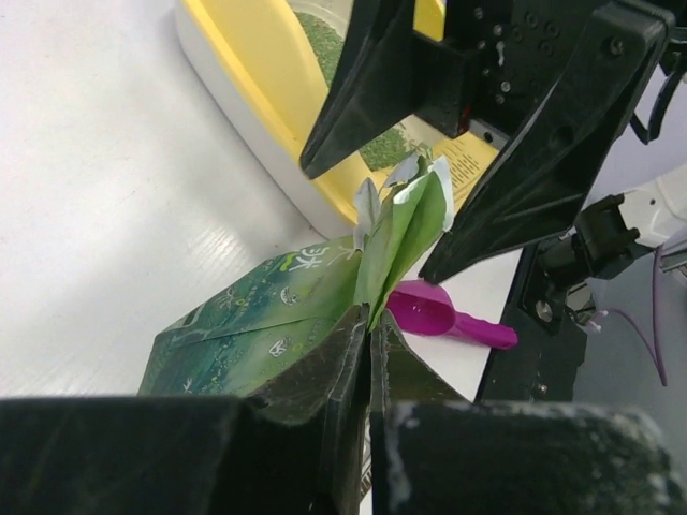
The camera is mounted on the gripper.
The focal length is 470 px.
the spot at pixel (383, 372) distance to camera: 8.9 cm
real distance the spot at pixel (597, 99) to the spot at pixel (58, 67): 44.7 cm
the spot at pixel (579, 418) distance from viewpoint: 3.1 cm
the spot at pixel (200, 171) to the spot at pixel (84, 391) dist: 21.3 cm
